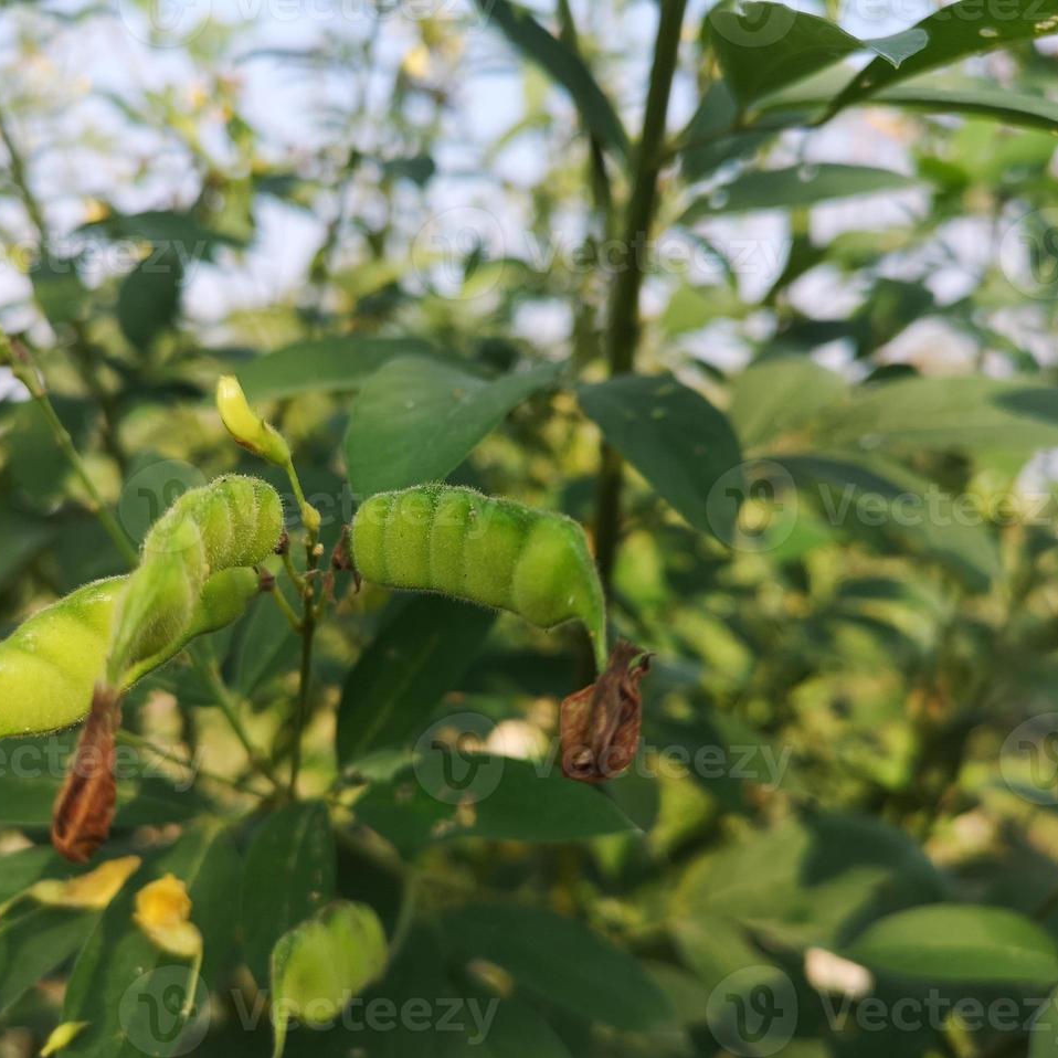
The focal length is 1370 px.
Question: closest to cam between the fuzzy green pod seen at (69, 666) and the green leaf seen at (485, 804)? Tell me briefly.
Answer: It's the fuzzy green pod.

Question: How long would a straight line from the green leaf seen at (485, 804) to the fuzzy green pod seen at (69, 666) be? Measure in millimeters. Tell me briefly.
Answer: About 84 millimeters apart.

